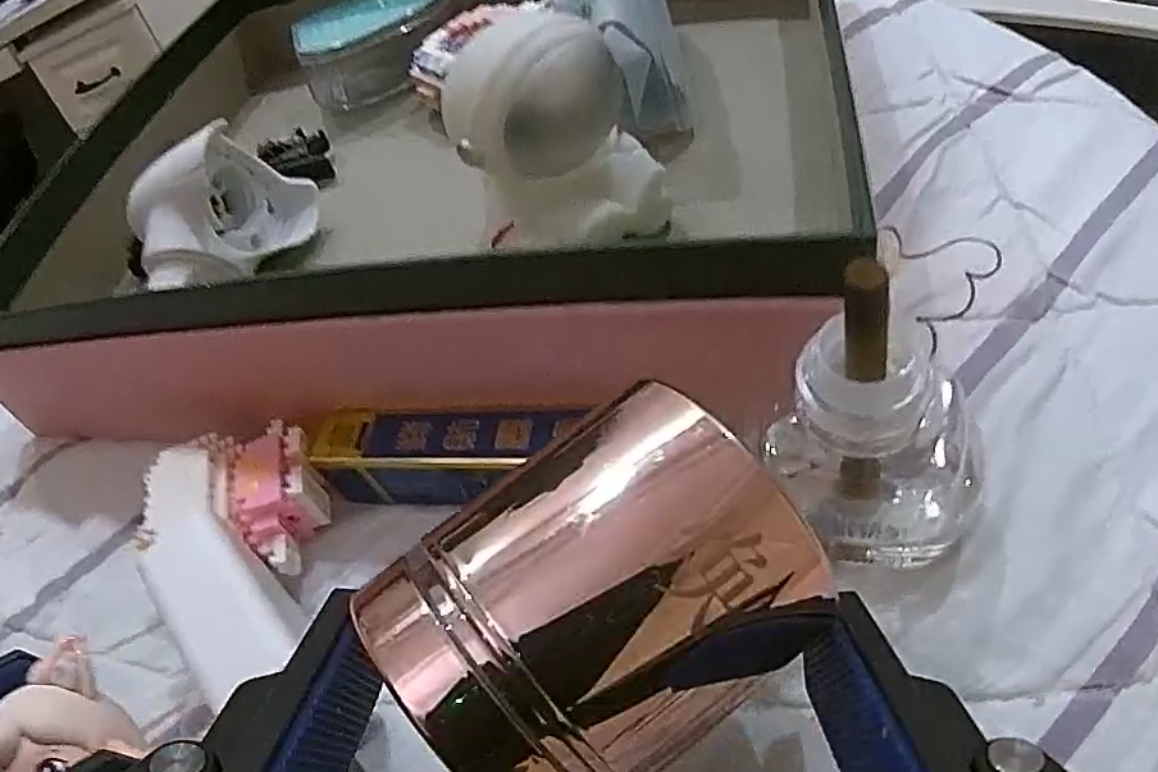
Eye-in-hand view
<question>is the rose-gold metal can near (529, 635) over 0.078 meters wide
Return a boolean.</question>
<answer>false</answer>
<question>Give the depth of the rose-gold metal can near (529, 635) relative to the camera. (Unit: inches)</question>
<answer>~3.4 inches</answer>
